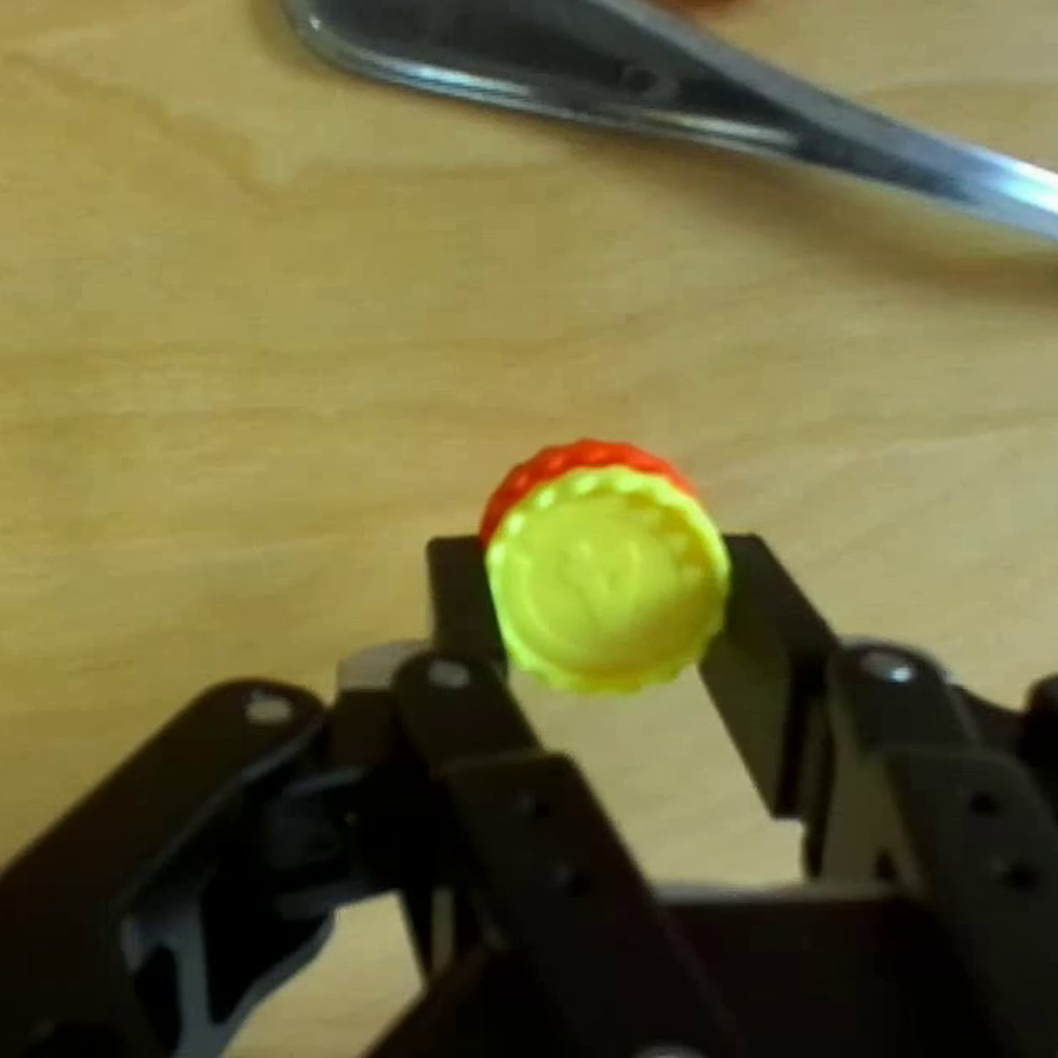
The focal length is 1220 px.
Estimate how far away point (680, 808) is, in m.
0.226
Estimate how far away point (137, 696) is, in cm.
22.4
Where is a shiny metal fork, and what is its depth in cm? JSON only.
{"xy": [446, 9], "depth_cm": 16.7}
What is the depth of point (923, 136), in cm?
16.6
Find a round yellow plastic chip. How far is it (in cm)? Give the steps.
Location: (609, 568)
Endpoints: (584, 469), (636, 688)
Size in the image = sqrt((636 - 584)^2 + (688 - 469)^2) = 225 px
True size: about 2.9 cm
Distance = focal length * true size / size in the image = 1220 * 2.9 / 225 = 15.7 cm
